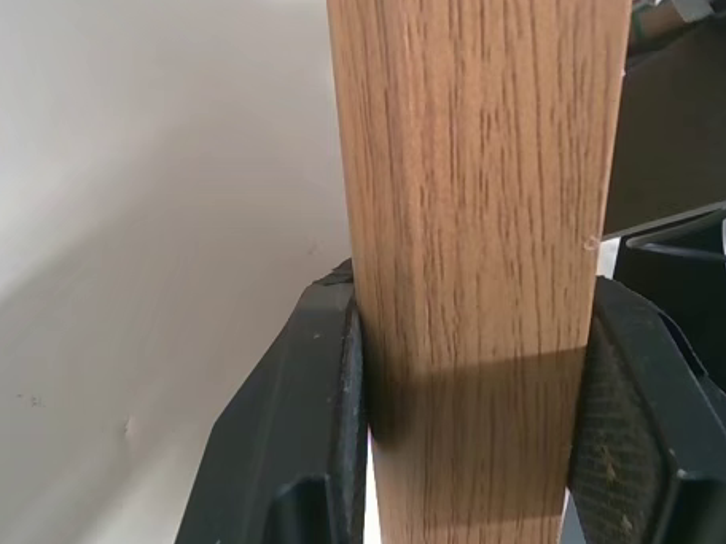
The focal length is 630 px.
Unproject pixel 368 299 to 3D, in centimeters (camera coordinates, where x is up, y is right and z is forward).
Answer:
(-0.3, 0.1, 7.4)

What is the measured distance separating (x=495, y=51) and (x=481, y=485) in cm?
5.4

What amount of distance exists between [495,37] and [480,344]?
0.033 m

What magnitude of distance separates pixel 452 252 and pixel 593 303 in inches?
0.86

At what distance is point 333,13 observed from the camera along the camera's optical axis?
6.7 cm

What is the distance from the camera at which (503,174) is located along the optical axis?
63 mm

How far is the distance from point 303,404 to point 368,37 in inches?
1.48

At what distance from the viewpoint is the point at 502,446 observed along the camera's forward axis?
77mm

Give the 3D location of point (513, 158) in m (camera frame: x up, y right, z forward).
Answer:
(0.012, 0.015, 0.062)

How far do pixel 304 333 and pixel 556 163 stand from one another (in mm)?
35

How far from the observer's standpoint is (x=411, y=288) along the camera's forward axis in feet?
0.223

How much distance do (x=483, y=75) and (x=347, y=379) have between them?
35 millimetres

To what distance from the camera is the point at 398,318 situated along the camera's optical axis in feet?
0.232

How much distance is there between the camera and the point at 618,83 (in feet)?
0.201

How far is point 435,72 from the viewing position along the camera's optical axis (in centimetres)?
6.0

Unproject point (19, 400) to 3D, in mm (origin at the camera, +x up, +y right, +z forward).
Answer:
(-24, -64, 122)

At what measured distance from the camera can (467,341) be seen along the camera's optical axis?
7.0cm

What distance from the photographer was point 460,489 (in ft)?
0.269
